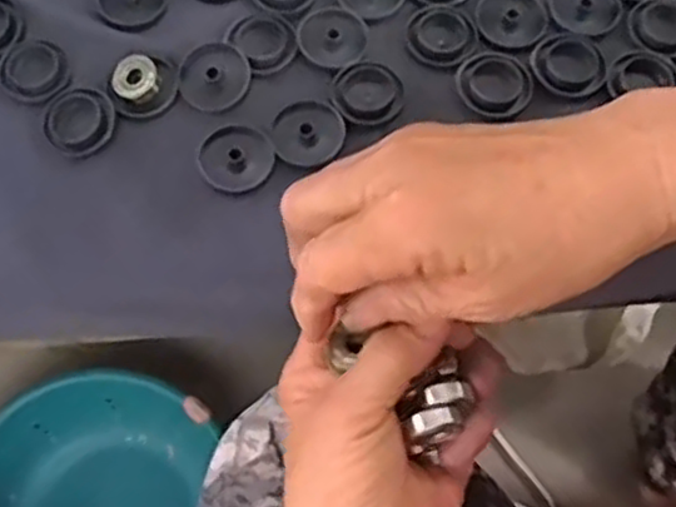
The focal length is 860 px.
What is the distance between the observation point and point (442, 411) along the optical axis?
30.3 cm

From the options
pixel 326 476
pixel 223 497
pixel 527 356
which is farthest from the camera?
pixel 527 356

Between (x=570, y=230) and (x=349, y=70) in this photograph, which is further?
(x=349, y=70)

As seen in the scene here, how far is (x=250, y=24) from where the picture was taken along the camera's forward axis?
408 millimetres

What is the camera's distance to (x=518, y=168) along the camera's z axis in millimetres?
267

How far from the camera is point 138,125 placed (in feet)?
1.274

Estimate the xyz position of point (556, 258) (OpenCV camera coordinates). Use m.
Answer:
(0.066, 0.002, 0.264)

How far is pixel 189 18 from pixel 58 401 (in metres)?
0.488

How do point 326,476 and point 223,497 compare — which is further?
point 223,497

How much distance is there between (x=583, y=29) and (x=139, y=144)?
22.0 centimetres

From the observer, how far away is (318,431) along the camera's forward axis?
301 millimetres

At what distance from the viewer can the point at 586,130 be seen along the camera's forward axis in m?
0.276

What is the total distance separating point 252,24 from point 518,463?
1.821 ft

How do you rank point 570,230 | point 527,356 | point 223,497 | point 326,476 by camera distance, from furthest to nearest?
point 527,356 > point 223,497 > point 326,476 > point 570,230

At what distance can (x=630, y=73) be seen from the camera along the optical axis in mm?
401

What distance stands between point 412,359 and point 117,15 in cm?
22.8

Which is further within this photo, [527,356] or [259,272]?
[527,356]

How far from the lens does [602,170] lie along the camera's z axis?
10.34 inches

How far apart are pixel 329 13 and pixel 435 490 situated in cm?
22.8

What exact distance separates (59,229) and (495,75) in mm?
212

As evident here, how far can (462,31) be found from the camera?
41.8cm

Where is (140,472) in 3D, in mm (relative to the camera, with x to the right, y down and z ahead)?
(-186, 206, 800)

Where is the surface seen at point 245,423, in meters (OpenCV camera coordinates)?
(-0.042, 0.078, 0.391)
